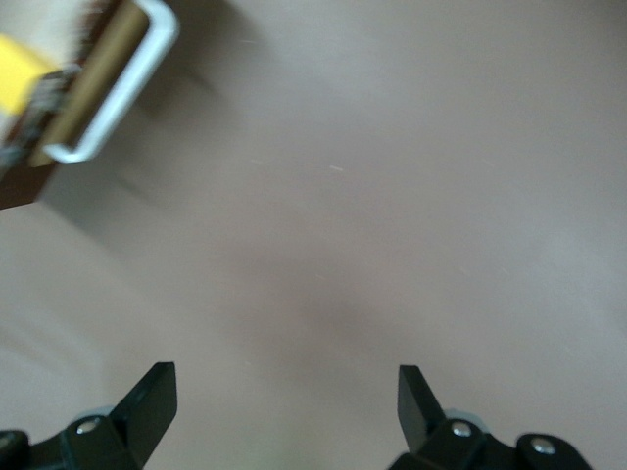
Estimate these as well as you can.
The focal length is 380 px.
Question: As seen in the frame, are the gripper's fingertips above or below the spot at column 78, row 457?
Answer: The gripper's fingertips appear above the spot at column 78, row 457 in the frame.

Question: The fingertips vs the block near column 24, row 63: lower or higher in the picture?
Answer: In the picture, the fingertips appear lower than the block near column 24, row 63.

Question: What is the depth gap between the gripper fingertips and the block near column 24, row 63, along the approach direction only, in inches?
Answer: About 7.1 in, forward only.

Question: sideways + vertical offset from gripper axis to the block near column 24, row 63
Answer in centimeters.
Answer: It's 23.4 cm left and 18.8 cm up in the gripper's frame.

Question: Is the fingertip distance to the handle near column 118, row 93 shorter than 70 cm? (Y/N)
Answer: Y

